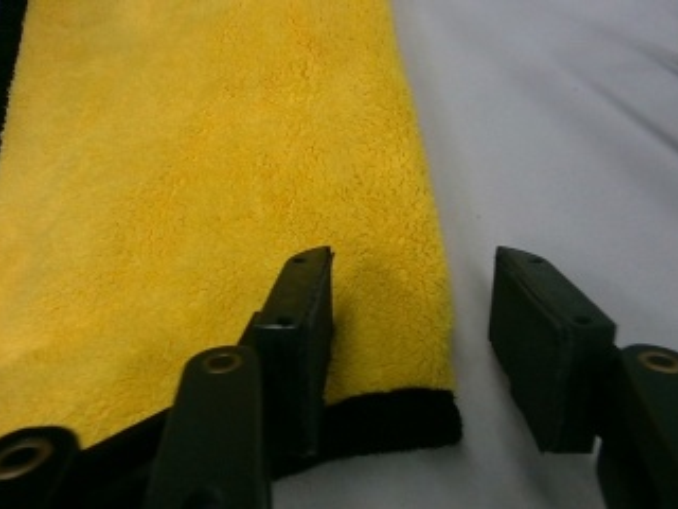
What is the distance between the camera and the spot at pixel (422, 272)? Measure in mm.
The estimated depth of the spot at pixel (422, 272) from the camera is 102mm.
what depth is the spot at pixel (636, 24) at
Measure in mm.
From the viewpoint of this photo, the spot at pixel (636, 24) is 141mm away.
How far does the camera sit from the spot at pixel (145, 22)? Measure in mm.
The z-distance from the camera to the spot at pixel (145, 22) is 195mm.
Does the spot at pixel (293, 134) or the spot at pixel (236, 28) sit farther from the camera?
In this photo, of the spot at pixel (293, 134) and the spot at pixel (236, 28), the more distant one is the spot at pixel (236, 28).
Verify: the spot at pixel (590, 130) has smaller depth from the camera than the spot at pixel (594, 306).
No.
How distant is the spot at pixel (236, 28) from the spot at pixel (594, 306)? Measure in mm.
The actual distance between the spot at pixel (594, 306) and the spot at pixel (236, 28) is close to 166mm.
I'm wondering how far the spot at pixel (145, 22) is from the spot at pixel (636, 24). Measure in mm.
distance from the spot at pixel (636, 24) to the spot at pixel (145, 22) is roughly 185mm
